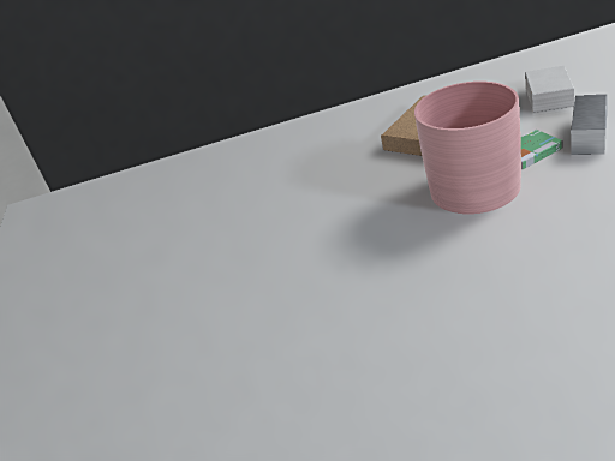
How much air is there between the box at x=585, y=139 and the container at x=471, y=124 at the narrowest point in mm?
63
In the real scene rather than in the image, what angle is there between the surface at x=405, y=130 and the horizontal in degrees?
0
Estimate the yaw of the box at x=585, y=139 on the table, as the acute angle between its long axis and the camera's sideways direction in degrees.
70
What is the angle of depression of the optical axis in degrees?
34
